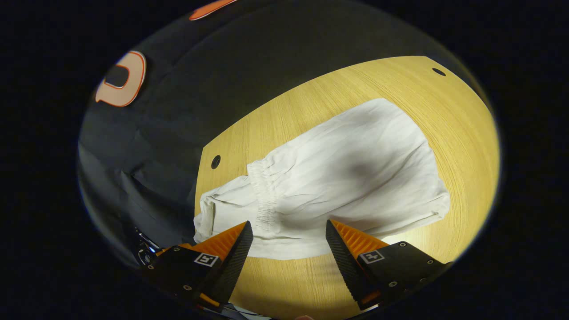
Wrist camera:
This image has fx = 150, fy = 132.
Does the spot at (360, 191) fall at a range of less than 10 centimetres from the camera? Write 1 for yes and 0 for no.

0

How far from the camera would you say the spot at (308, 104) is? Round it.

Around 33 centimetres.

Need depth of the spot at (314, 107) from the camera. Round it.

Around 32 centimetres.

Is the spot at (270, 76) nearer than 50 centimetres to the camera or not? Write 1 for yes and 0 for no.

1

